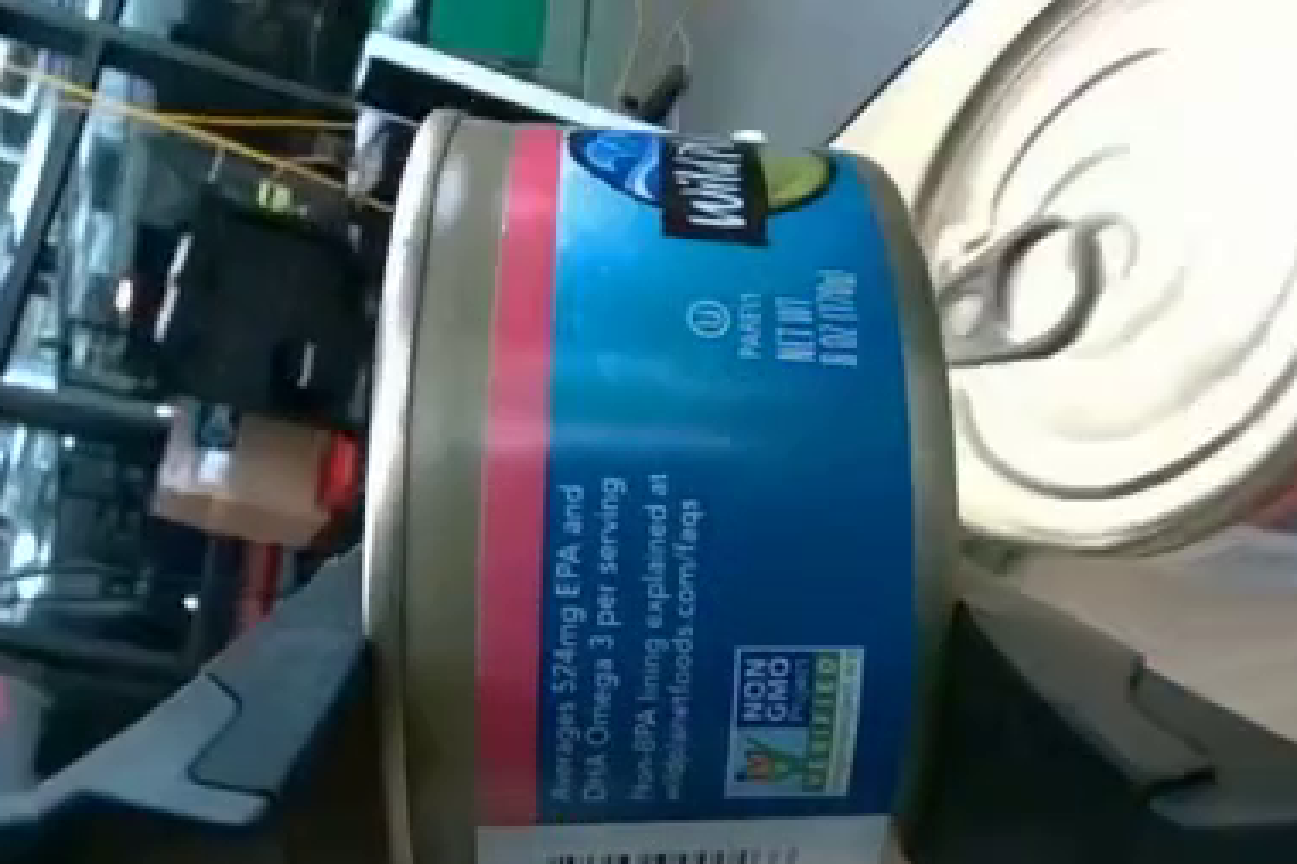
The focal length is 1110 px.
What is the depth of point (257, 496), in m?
2.31
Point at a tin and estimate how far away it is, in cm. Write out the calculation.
Location: (660, 548)
Endpoints: (370, 520), (953, 520)
Span in pixels = 953 - 370 = 583 px
Physical span ≈ 4.4 cm
Distance from the camera = focal length × physical span / span in pixels = 1110 × 4.4 / 583 = 8.4 cm
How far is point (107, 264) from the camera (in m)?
3.68
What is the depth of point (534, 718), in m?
0.08
